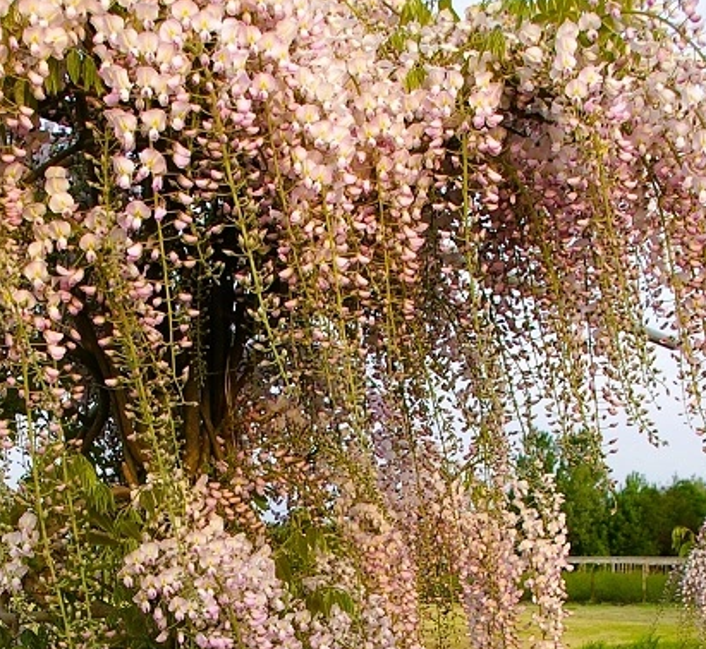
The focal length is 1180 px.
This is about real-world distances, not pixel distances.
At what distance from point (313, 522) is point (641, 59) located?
0.78 metres

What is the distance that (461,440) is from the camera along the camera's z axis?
1543 millimetres

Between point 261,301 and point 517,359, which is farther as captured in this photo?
point 517,359

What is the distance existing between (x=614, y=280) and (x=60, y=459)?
646mm

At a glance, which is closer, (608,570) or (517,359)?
(517,359)

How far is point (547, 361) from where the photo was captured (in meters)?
1.47

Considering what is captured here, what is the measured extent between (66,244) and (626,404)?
0.68 m

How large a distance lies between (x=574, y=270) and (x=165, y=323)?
0.49 metres

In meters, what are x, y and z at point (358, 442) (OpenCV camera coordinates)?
(0.01, 0.13, 1.27)

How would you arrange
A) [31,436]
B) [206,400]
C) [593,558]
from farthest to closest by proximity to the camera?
[593,558] > [206,400] > [31,436]

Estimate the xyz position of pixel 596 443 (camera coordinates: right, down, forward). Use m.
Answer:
(0.28, 0.14, 1.38)

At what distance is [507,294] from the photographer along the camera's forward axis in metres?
1.48

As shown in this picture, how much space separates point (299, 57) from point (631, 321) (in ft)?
1.62

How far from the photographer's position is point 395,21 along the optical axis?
1410 millimetres

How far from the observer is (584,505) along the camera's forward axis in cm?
317

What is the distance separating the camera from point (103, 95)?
1186 millimetres

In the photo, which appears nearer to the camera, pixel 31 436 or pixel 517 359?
pixel 31 436

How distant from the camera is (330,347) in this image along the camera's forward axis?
3.96ft

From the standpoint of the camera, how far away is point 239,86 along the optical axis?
1135 mm

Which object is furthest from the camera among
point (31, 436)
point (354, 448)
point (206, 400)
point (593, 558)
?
point (593, 558)

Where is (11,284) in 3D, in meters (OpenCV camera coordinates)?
(-0.32, -0.04, 1.09)

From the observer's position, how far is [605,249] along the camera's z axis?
4.35 feet

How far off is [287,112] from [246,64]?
0.20 feet
